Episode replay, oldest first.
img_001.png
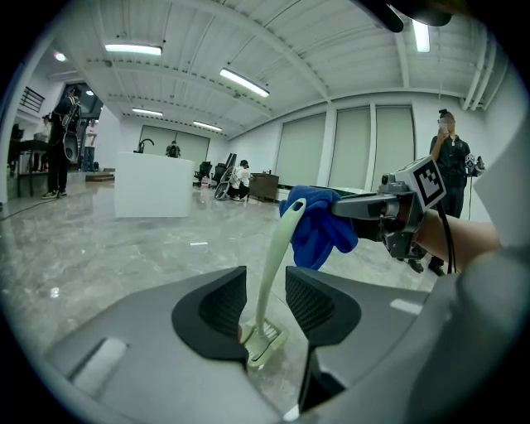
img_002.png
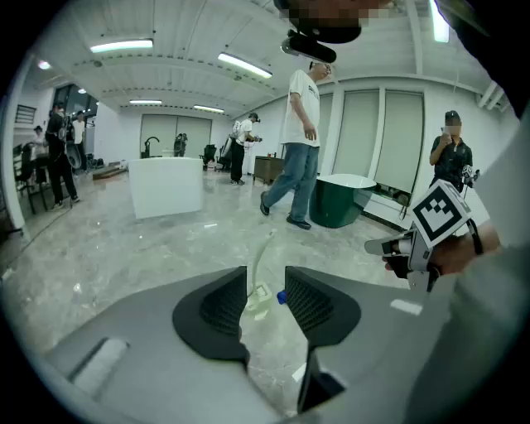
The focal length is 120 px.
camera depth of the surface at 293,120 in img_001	3.18 meters
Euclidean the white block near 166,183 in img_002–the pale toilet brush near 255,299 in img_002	1.24 meters
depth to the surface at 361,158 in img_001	2.01 meters
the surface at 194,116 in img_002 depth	4.33 meters
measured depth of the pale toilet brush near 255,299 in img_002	0.44 meters
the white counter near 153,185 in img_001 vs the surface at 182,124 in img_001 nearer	the white counter near 153,185 in img_001
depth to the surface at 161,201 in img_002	1.02 meters
